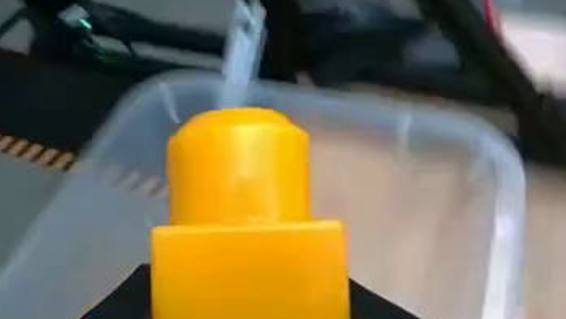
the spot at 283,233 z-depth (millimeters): 85
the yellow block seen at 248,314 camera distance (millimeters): 81
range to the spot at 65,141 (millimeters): 1639
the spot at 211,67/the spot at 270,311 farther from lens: spot at 211,67
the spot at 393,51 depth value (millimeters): 483
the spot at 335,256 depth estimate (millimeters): 86
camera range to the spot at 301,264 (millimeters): 84
